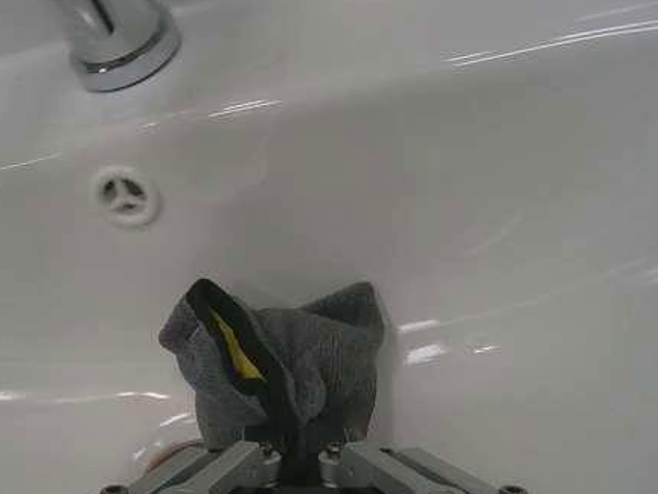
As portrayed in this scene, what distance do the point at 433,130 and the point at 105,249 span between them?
14.4cm

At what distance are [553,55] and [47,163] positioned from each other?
0.190 m

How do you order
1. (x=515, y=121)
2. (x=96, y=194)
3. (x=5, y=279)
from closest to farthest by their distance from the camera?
(x=515, y=121), (x=96, y=194), (x=5, y=279)

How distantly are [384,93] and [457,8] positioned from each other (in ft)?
0.156

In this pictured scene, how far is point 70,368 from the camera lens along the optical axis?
283 mm

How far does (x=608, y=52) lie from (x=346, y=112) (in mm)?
84

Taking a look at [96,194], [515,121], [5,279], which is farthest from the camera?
[5,279]

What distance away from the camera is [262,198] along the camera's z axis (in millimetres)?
236

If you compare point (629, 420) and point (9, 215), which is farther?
point (9, 215)

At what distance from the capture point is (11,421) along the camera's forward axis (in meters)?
0.283

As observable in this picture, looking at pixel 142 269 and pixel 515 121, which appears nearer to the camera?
pixel 515 121

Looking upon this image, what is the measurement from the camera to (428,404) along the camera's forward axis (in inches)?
9.46

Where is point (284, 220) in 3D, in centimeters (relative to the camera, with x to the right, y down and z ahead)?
(-1.8, -1.0, 24.0)

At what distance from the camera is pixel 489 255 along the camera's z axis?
0.237 m

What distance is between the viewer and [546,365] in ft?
0.763

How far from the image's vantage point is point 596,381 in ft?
0.742

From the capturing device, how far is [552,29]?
210 millimetres

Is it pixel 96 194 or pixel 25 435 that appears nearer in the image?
pixel 96 194

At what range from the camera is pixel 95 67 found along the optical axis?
0.250 meters

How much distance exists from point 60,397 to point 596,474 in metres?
0.241

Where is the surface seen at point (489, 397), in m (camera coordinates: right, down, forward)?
(0.062, 0.059, 0.235)

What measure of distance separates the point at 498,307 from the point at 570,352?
0.030 metres

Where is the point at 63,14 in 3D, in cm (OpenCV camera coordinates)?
(-10.8, -9.4, 23.7)
